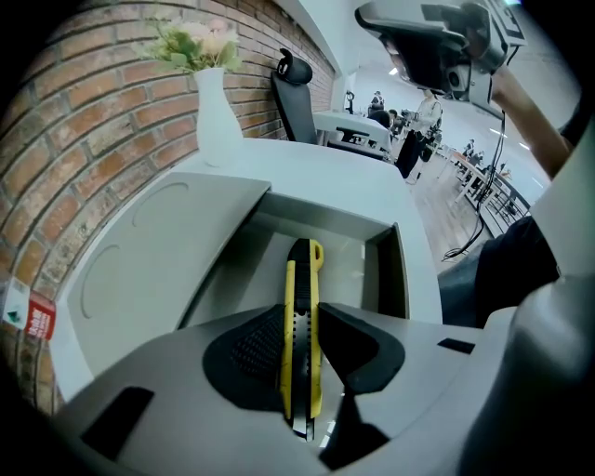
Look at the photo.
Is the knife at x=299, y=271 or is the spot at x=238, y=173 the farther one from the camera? spot at x=238, y=173
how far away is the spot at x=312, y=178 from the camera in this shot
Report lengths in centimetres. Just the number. 24.6
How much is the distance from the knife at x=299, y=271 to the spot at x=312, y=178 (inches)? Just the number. 7.6
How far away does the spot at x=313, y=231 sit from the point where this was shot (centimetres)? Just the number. 16.8
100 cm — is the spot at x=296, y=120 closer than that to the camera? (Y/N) Y
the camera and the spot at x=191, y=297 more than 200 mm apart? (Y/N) N
